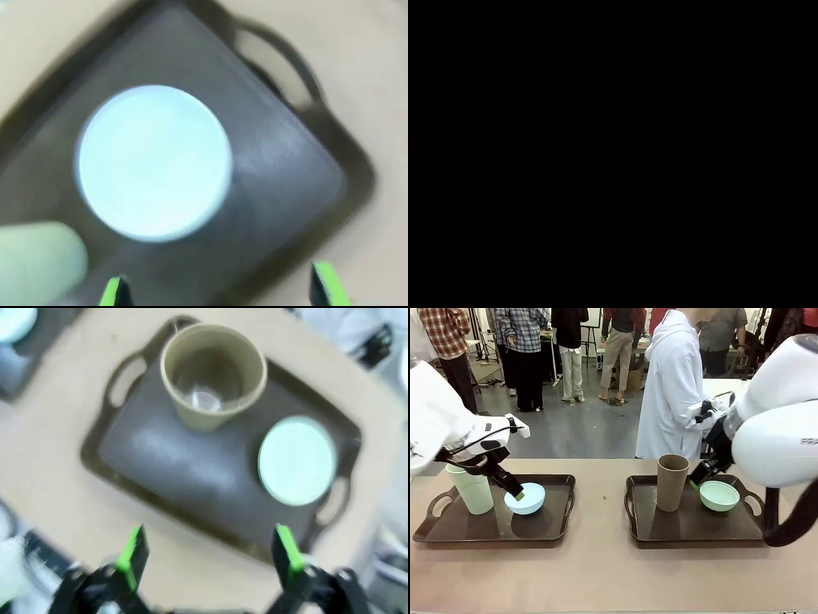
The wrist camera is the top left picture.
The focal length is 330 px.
gripper aperture needed for the light blue bowl near <153, 162>, in mm?
Answer: 118 millimetres
Estimate how far from the lens the light blue bowl near <153, 162> is. Use mm.
Answer: 246 millimetres
